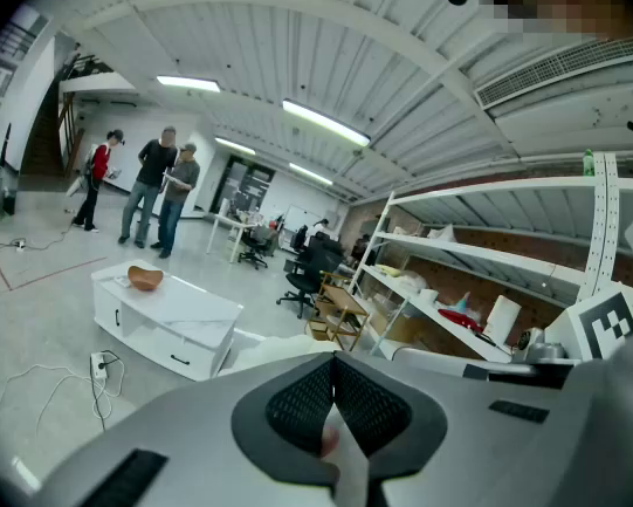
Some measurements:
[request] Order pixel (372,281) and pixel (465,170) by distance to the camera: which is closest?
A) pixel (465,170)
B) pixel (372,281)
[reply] A
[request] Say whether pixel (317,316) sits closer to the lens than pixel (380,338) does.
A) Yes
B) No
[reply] B
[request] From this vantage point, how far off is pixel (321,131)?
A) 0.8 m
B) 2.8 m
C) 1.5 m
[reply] B
